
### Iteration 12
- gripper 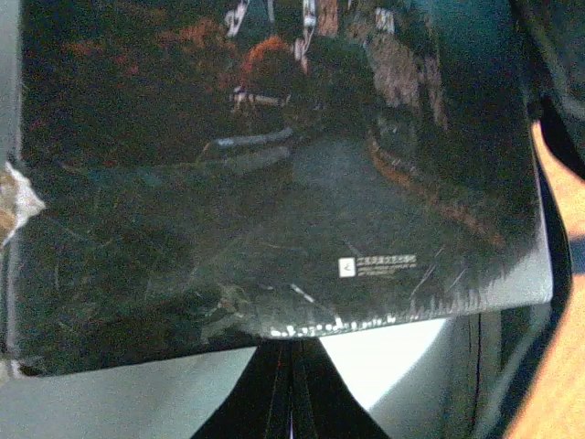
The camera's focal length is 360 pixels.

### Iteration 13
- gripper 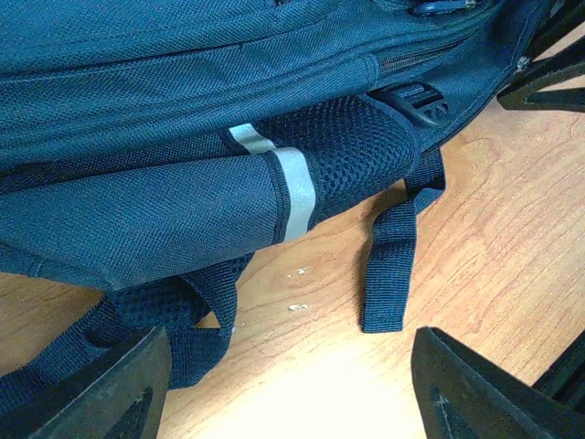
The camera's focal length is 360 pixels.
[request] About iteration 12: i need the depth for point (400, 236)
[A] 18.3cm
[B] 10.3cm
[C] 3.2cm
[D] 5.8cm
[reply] [B]
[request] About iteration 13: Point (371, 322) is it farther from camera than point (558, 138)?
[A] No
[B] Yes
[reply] [A]
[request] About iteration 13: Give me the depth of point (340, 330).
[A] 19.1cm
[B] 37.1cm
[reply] [A]
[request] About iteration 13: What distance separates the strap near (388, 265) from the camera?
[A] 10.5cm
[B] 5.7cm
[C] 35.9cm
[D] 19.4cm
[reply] [D]
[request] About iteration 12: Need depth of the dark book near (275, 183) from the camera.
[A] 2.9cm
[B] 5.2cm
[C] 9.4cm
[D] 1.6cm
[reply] [C]
